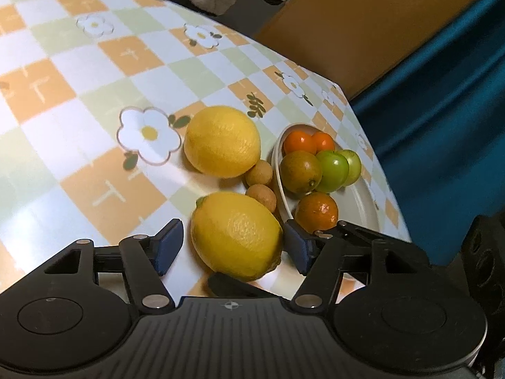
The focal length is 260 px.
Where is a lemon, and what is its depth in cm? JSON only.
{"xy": [235, 233], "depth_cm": 14.1}
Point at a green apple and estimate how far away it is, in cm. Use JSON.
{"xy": [333, 162], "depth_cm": 26.3}
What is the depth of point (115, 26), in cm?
23.8
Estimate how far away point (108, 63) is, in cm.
20.9
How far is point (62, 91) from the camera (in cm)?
16.7
